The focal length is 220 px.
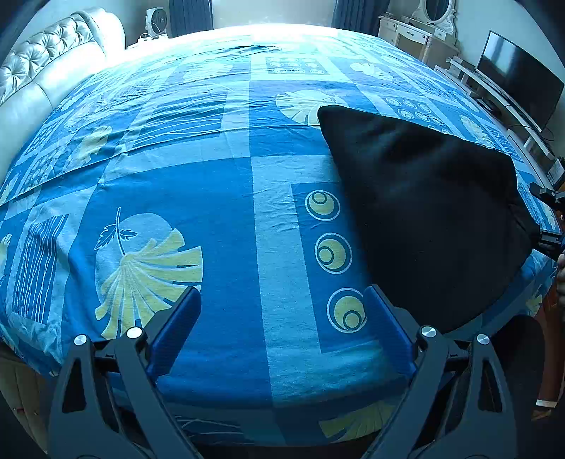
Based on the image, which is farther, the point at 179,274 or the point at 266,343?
the point at 179,274

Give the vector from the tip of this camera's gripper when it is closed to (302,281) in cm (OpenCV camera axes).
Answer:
(1.6, 0.7, 3.7)

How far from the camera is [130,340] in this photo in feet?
0.198

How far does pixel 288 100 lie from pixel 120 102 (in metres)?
0.428

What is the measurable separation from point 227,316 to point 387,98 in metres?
0.473

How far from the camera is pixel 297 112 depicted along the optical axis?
0.958 feet

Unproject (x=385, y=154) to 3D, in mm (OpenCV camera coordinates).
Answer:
(111, -79, 204)

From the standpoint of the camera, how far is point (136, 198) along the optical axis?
205 millimetres

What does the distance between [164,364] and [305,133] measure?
27.8 cm

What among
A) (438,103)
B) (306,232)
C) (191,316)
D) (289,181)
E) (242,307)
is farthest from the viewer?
(438,103)

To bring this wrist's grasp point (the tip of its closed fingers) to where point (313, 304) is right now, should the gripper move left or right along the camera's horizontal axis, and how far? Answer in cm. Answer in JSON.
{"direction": "right", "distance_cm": 2.4}

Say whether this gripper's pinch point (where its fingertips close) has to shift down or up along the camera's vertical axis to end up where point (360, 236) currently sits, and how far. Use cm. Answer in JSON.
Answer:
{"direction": "up", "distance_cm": 2.8}

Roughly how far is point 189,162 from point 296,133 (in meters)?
0.138

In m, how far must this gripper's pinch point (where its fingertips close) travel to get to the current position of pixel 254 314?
0.042

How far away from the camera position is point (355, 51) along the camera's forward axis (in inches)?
23.20

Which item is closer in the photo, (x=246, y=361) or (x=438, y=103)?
(x=246, y=361)

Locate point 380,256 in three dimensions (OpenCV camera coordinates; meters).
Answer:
(0.081, 0.023, 0.167)

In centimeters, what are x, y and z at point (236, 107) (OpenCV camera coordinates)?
(-7.2, -19.0, 29.8)

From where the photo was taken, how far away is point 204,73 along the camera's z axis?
40.1 centimetres

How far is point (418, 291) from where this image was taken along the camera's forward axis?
0.468ft

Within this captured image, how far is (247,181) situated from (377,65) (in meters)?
0.646

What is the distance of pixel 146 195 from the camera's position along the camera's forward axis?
20.7 cm

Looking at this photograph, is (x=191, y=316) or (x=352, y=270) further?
(x=352, y=270)

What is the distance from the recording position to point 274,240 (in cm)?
18.4

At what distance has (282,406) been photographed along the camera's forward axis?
12.0cm

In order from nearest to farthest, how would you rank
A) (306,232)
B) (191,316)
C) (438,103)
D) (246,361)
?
(191,316), (246,361), (306,232), (438,103)

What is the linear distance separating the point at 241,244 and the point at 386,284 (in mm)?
124
